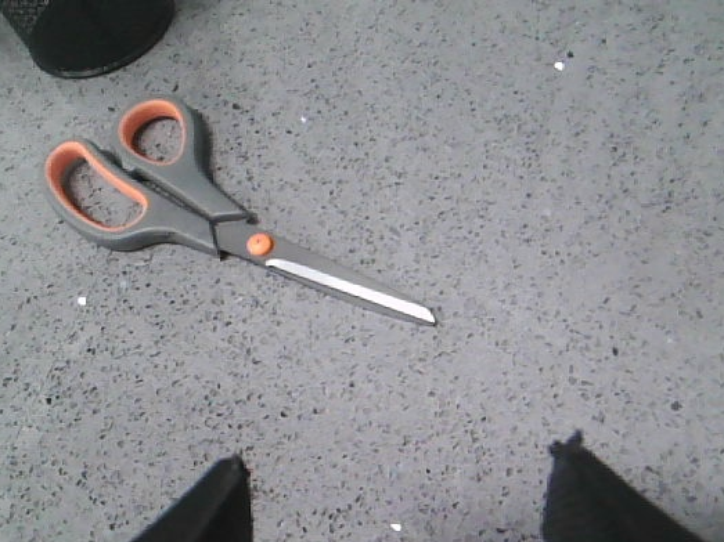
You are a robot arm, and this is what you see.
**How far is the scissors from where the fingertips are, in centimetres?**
20.7 cm

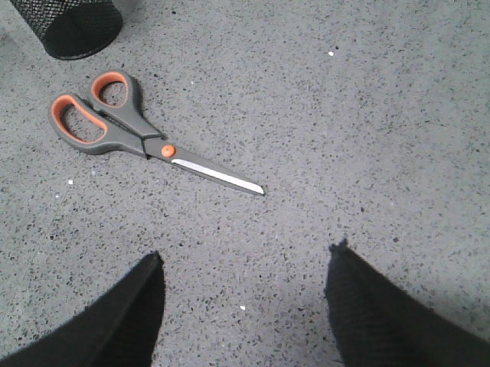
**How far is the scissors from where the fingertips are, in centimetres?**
21.3 cm

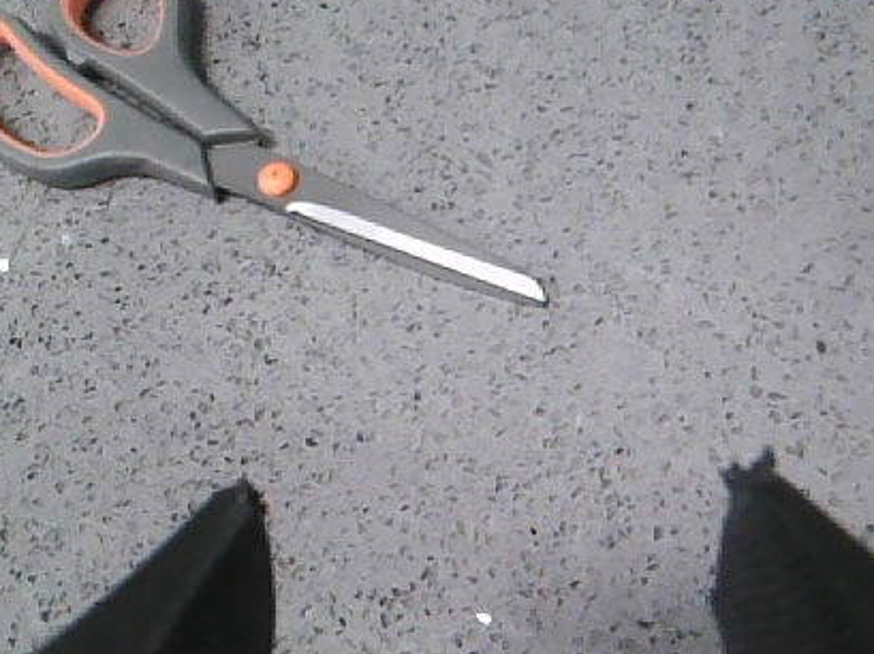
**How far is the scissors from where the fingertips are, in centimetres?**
21.0 cm

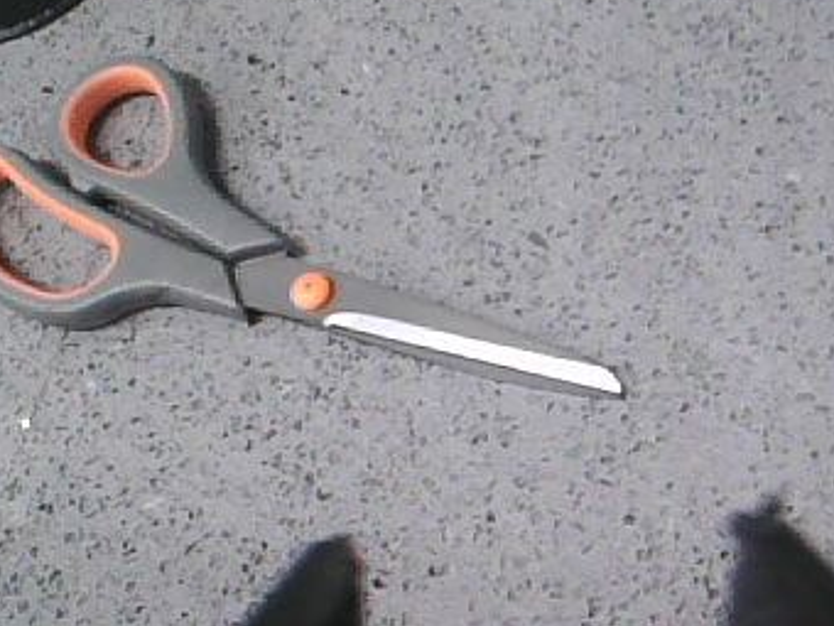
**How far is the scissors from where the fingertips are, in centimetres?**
21.6 cm

